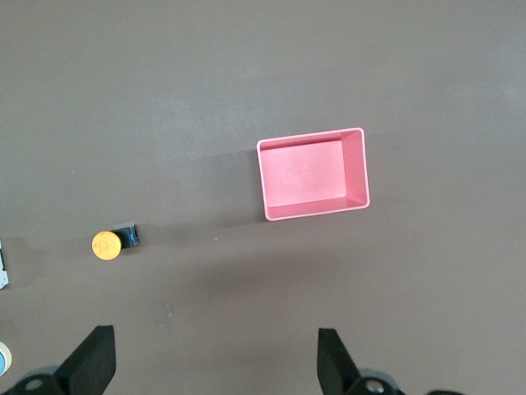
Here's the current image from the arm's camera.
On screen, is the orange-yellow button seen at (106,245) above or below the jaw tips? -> Above
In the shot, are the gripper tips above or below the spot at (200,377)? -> Above
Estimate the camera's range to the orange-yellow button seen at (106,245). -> 45.4 centimetres
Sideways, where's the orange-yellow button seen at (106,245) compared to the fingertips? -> Left 16.5 centimetres
